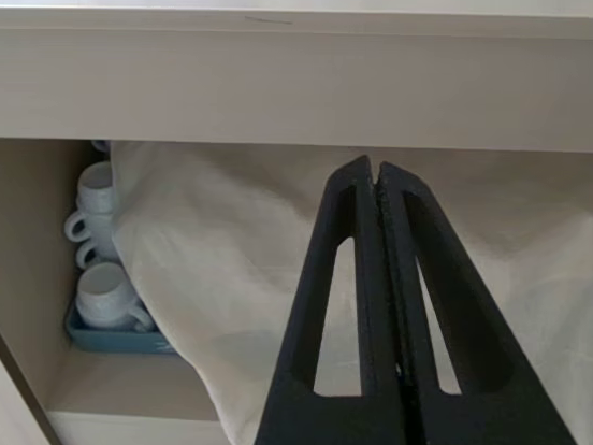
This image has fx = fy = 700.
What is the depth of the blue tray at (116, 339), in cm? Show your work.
Real size ≈ 11.5 cm
Edge pixels: (65, 322), (156, 353)
Apparent size = √((156 - 65)² + (353 - 322)²) = 96 px
Distance from the camera = focal length × real size / apparent size = 700 × 11.5 / 96 = 83.9 cm
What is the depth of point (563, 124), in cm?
47.4
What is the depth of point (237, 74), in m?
0.465
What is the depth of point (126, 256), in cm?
78.2
